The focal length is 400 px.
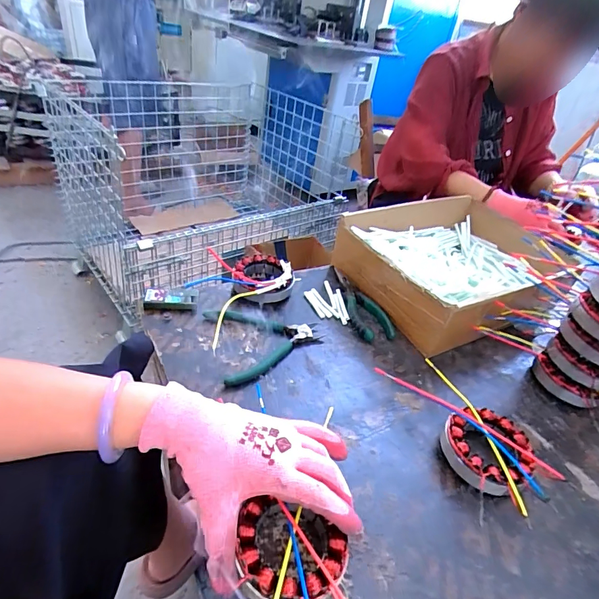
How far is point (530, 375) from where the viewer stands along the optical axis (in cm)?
53.3

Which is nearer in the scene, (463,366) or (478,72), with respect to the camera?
(463,366)

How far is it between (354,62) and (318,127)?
0.513 meters

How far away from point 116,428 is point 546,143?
1171 mm

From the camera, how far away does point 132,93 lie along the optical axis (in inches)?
54.71

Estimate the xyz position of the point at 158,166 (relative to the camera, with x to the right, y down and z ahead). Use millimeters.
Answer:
(-591, -561, 1690)

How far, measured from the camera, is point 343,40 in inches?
63.49

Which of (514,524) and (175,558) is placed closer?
(514,524)

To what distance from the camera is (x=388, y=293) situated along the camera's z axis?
0.559 metres

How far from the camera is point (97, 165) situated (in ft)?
3.853

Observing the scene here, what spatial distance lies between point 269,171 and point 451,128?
0.933m

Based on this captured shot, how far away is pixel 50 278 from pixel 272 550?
1.441m

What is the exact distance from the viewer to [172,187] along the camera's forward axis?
5.707 ft

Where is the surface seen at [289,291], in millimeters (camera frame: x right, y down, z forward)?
(-15, -12, 575)

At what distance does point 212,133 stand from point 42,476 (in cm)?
159.0

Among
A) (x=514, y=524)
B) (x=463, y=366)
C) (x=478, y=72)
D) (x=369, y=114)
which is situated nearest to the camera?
(x=514, y=524)

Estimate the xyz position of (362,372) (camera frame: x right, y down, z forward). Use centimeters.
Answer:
(7.6, 8.9, 48.7)

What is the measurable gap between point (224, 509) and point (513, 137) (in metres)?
1.088

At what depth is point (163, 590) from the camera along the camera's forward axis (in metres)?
0.611

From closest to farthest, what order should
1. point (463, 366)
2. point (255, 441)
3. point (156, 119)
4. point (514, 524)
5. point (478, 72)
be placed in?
point (255, 441) < point (514, 524) < point (463, 366) < point (478, 72) < point (156, 119)

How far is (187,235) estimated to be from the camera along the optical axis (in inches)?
43.43

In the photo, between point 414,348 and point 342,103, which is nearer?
point 414,348

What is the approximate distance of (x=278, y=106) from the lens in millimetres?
1497
